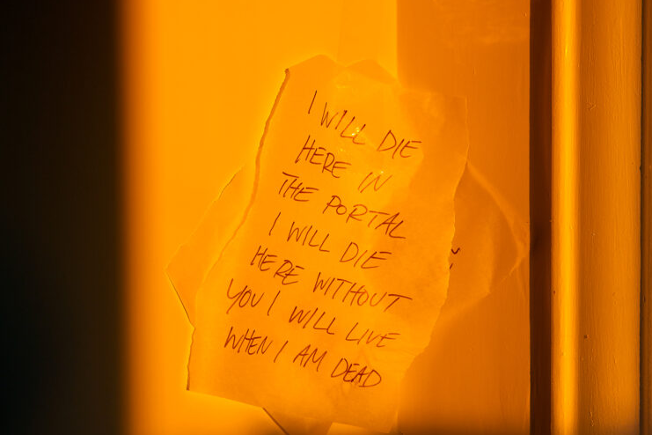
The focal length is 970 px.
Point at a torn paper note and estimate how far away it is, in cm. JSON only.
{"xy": [335, 249], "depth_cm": 41.6}
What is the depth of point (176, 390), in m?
0.409
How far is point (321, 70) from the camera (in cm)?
41.5
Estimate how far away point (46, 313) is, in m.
0.394
